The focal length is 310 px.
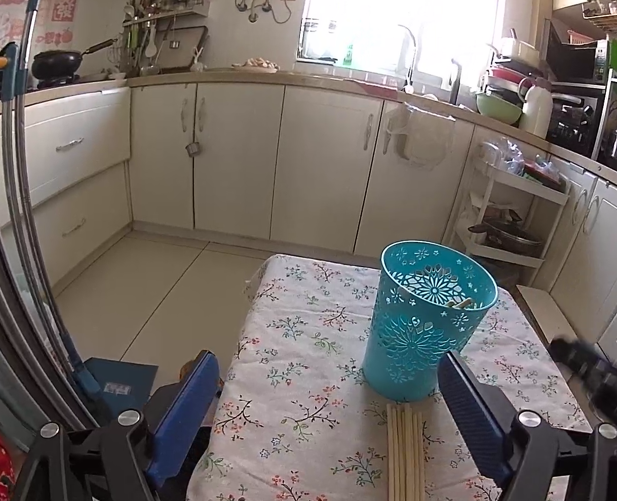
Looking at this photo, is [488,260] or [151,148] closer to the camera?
[488,260]

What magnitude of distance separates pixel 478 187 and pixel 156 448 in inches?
46.27

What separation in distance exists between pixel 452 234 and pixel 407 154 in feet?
1.323

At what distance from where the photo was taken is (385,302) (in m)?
0.297

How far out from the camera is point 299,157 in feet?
3.894

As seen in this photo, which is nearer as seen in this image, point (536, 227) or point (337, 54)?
point (536, 227)

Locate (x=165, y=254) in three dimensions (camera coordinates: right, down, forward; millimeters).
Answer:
(-645, 12, 1308)

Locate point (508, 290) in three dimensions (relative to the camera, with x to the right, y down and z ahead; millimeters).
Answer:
(820, 155, 1084)

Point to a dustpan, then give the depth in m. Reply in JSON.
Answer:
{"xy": [119, 381], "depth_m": 0.708}

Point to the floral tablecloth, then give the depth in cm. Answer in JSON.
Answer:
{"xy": [309, 345], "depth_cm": 39.9}

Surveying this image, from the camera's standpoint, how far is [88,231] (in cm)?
109.4

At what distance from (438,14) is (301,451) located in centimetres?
197.3

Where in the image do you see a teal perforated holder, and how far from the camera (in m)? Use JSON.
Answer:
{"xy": [422, 329], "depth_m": 0.268}

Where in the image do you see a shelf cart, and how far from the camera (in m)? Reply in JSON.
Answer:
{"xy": [506, 209], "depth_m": 1.050}

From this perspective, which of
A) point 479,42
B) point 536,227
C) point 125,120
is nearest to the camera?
point 536,227

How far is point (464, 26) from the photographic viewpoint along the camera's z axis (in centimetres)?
126.6

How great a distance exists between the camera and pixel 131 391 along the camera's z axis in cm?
68.9

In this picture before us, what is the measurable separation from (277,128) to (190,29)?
982mm

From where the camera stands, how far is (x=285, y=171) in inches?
48.12

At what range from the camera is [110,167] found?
3.750 feet

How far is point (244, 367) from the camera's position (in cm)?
35.0
